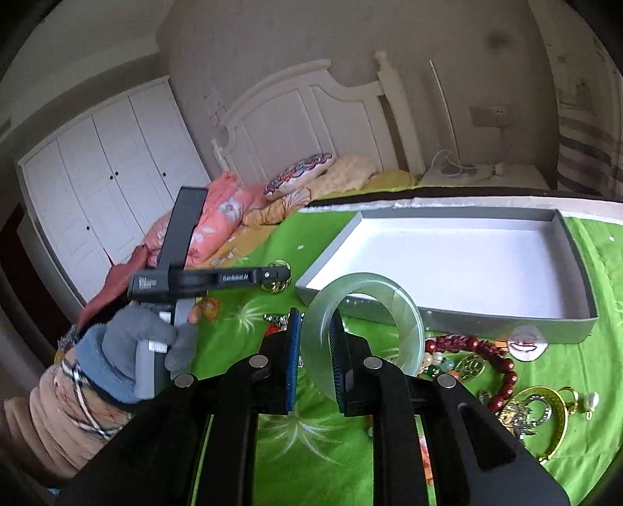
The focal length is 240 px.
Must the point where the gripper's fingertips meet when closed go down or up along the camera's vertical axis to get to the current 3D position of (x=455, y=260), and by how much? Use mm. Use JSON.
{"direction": "up", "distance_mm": 33}

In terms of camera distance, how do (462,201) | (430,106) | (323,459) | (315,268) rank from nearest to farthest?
(323,459) < (315,268) < (462,201) < (430,106)

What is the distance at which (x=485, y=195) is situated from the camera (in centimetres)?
30.7

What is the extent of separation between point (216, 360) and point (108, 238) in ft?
6.791

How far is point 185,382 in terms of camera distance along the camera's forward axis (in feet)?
0.210

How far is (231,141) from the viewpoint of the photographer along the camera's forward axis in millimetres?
1550

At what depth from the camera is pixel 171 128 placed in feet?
5.739

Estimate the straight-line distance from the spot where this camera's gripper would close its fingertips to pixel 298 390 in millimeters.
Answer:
89

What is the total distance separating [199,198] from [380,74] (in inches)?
37.54

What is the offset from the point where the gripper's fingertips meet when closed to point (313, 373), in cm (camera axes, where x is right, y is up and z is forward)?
(-0.1, -1.9, -2.3)

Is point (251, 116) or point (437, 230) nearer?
point (437, 230)

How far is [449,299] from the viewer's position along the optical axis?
0.192 meters

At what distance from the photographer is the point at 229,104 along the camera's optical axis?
1.388m

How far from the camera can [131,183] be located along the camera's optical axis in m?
1.587

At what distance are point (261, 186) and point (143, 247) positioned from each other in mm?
782

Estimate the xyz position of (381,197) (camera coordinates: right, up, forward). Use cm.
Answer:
(13.0, 11.5, 43.6)

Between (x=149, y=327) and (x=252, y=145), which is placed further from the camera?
(x=252, y=145)

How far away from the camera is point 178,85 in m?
1.531

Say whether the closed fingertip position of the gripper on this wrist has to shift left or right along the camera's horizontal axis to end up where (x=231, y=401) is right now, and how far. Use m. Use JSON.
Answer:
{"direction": "left", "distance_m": 0.025}

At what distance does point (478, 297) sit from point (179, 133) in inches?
98.74

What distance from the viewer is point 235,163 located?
1.687m

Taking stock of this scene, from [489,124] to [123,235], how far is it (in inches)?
100.13

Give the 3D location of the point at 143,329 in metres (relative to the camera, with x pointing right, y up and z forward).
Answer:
(-0.145, -0.062, 0.160)

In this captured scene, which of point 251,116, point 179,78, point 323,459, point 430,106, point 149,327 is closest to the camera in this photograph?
point 323,459

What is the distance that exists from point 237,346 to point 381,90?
1051mm

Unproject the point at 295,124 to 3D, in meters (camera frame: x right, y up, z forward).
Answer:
(-0.100, 0.732, 1.174)

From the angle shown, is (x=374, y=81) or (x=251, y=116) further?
(x=251, y=116)
